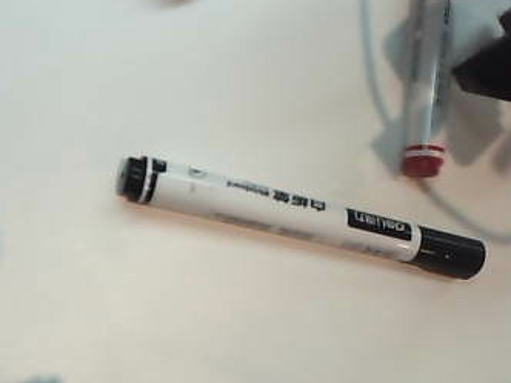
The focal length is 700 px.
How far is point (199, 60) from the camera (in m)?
0.249
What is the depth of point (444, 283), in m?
0.287
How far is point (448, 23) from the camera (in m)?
0.290
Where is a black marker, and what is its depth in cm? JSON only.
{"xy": [154, 182], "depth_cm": 22.9}
